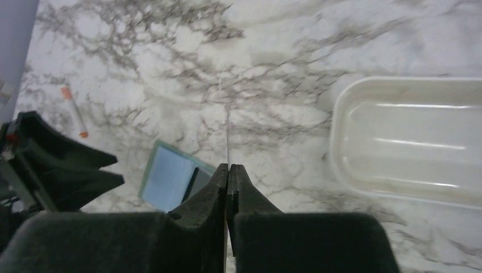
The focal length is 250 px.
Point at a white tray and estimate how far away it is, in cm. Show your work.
Location: (406, 143)
Opposite edges: (405, 197), (407, 77)
Span in pixels = √((407 - 405)² + (197 - 77)²) = 120 px
Physical span ≈ 13.2 cm
Depth = focal length × physical span / span in pixels = 250 × 13.2 / 120 = 27.5 cm
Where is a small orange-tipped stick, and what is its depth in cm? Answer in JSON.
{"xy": [79, 124], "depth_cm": 48.5}
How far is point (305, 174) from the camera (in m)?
0.31
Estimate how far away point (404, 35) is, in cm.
27.3
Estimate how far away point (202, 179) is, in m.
0.35
